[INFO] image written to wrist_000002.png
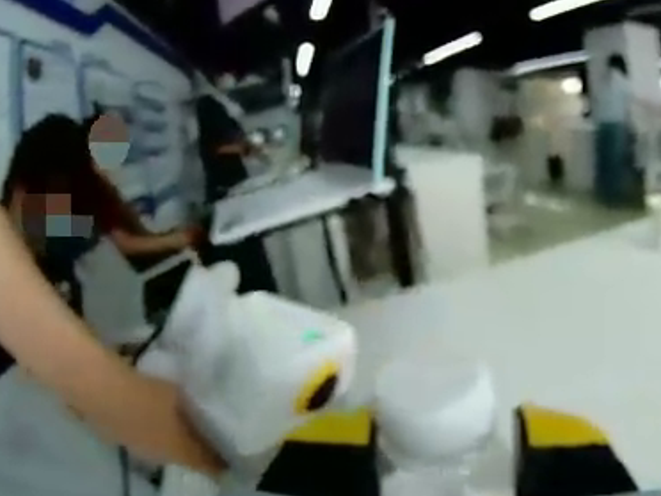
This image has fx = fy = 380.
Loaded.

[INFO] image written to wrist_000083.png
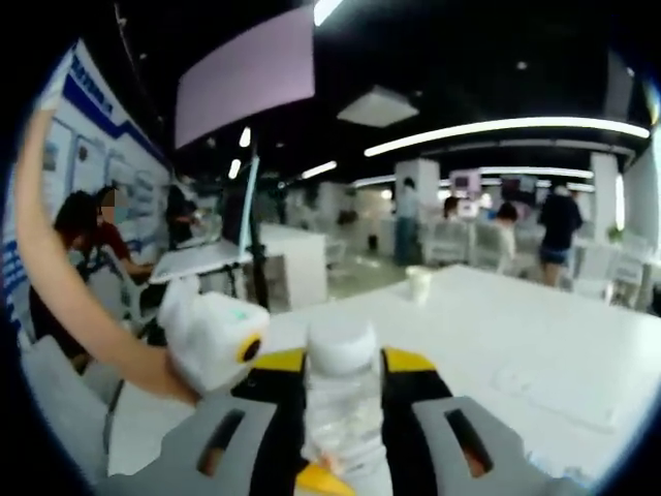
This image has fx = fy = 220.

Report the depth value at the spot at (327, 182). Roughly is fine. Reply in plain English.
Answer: I'd estimate 16 ft.
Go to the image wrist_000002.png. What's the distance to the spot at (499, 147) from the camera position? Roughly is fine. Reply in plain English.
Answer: About 14 ft from the camera.
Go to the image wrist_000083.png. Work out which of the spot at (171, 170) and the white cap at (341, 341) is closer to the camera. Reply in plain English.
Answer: Pretty sure it's the white cap at (341, 341).
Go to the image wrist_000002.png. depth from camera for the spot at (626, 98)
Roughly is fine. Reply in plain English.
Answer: Maybe 7 ft.
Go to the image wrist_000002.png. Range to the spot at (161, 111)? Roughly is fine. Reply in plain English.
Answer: It's about 12 ft away.
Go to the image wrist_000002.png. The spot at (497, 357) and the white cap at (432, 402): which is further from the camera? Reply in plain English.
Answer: The spot at (497, 357) is further.
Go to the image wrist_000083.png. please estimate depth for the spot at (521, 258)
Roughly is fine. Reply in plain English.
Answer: Close to 6 ft.
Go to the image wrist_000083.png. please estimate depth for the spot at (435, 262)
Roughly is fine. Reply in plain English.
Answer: It's 9 ft away.
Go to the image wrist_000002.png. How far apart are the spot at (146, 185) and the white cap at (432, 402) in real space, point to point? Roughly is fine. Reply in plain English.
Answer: Straight line: 12 ft.
